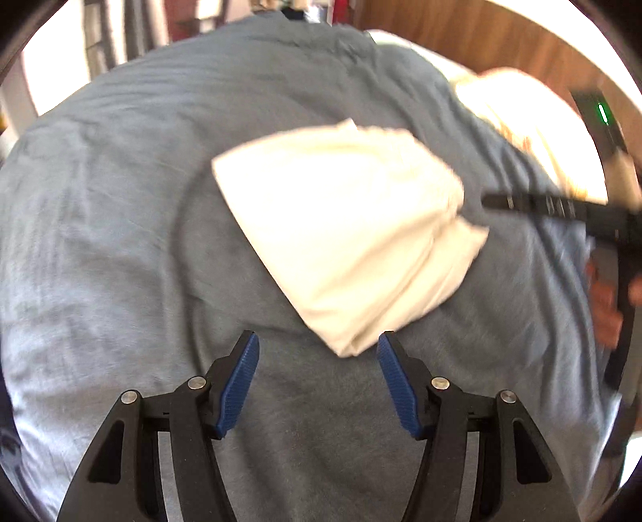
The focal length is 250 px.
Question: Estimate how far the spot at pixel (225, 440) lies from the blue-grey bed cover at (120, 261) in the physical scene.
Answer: 17.5 cm

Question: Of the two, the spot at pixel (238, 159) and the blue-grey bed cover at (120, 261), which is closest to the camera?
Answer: The blue-grey bed cover at (120, 261)

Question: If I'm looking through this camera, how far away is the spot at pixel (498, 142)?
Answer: 29.4 cm

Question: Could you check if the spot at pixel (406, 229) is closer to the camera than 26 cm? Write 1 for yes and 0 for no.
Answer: 1

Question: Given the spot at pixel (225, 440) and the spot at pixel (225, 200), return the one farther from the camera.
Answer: The spot at pixel (225, 200)

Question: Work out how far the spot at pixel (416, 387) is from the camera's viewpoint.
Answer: 7.3 cm

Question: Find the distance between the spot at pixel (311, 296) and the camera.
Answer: 16.6 cm

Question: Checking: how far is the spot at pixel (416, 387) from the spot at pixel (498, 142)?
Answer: 44.1 cm

